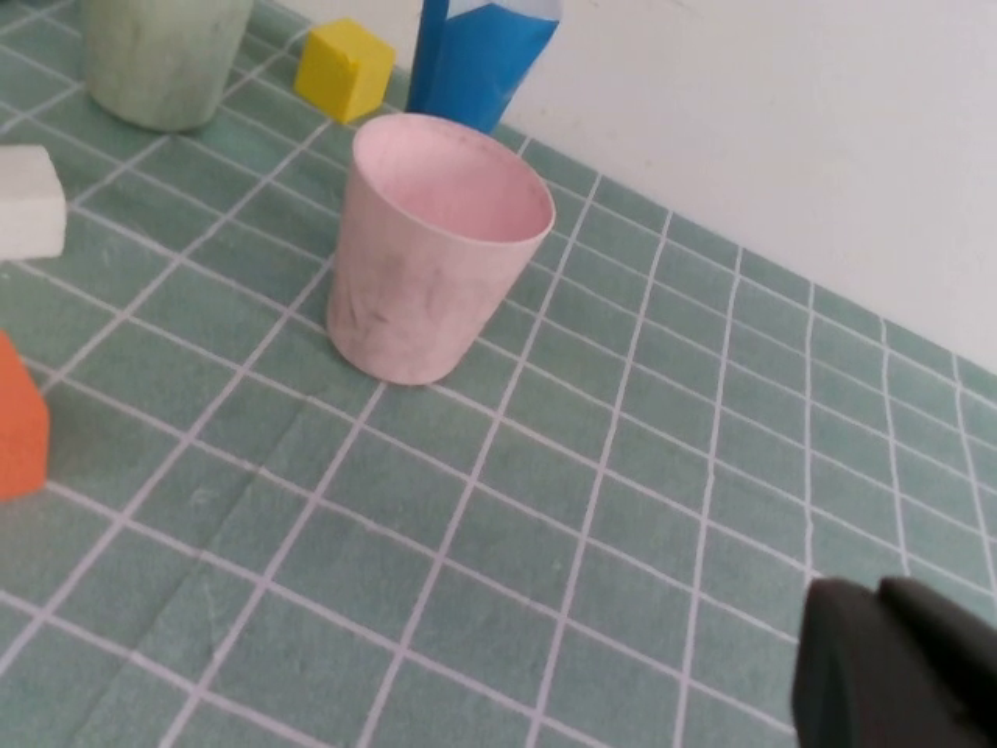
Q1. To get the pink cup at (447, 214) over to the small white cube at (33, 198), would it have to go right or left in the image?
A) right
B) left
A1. B) left

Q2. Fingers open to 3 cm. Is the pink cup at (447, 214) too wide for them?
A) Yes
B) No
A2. A) Yes

